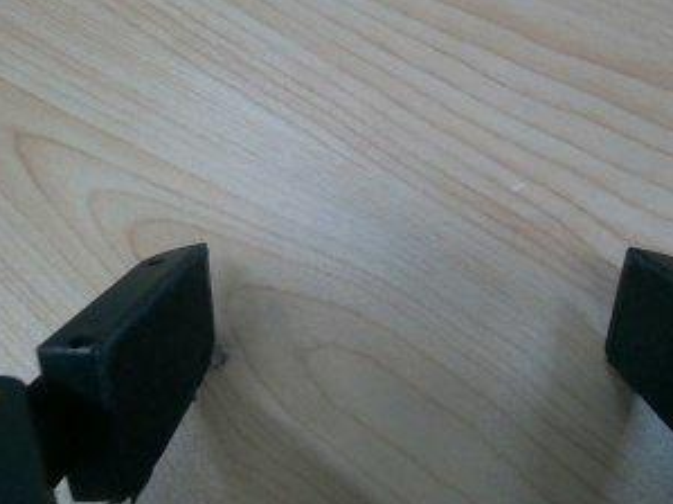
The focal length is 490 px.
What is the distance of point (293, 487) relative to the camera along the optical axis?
92mm

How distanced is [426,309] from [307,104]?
0.065 metres

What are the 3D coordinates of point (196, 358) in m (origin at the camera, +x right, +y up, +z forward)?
(-0.024, -0.019, 0.086)

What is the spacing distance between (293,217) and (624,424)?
0.272ft

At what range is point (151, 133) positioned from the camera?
0.131m

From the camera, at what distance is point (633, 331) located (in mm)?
80

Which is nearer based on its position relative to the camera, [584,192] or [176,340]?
[176,340]

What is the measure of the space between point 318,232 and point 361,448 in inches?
1.90

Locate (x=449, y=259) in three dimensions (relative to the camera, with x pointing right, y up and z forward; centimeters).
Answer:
(2.6, -0.2, 11.1)

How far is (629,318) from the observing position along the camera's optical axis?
8.2 cm

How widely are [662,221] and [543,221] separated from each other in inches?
1.12

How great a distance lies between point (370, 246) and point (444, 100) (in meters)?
0.049

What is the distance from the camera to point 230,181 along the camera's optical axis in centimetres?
12.3

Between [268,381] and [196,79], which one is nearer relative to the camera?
[268,381]

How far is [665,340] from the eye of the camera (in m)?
0.073

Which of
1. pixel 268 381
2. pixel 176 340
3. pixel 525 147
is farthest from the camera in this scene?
pixel 525 147

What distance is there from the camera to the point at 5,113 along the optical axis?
137mm

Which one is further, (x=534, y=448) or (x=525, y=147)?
(x=525, y=147)

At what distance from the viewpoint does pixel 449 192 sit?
0.388 ft

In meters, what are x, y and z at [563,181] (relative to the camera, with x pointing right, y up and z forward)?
(0.056, 0.018, 0.118)

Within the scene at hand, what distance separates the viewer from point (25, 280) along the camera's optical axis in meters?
0.114

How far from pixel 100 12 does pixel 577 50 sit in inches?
5.69

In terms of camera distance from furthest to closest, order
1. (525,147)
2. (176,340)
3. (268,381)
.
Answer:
(525,147) → (268,381) → (176,340)
